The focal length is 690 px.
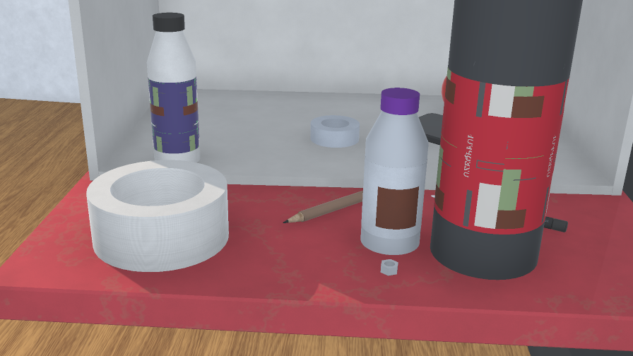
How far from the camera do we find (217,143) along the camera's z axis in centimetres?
77.0

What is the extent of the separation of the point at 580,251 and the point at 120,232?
1.231 ft

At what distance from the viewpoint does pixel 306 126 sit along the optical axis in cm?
82.8

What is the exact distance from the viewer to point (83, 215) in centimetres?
62.4

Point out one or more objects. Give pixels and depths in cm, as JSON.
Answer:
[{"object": "bottle", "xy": [173, 91], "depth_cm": 67.2}, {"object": "pen", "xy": [326, 208], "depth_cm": 63.0}]

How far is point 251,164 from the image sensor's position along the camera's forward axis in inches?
28.19

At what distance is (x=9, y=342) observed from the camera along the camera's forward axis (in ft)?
6.05

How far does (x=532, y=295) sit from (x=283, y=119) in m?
0.42

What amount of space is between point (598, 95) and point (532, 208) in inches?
10.71

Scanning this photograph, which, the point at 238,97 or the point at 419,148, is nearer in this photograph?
the point at 419,148

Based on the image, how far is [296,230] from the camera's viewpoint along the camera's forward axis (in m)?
0.60

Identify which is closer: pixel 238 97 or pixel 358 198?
pixel 358 198

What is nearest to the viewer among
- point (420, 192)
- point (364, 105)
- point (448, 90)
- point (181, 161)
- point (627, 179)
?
point (448, 90)

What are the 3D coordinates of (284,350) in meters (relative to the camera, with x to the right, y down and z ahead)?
(-0.085, 0.457, 1.835)

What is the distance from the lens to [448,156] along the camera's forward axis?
52.6 centimetres

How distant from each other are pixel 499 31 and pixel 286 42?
50.0 centimetres

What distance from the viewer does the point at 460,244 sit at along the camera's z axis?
537 millimetres

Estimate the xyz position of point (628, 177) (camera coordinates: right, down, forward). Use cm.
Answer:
(56.3, -0.1, 125.1)
